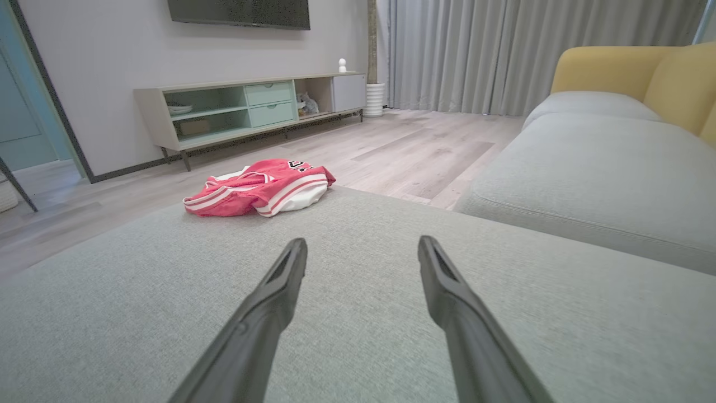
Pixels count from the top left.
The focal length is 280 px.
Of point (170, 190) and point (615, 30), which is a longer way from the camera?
point (615, 30)
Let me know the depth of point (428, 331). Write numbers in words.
twenty centimetres
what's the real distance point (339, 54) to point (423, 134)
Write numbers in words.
one hundred thirty-nine centimetres
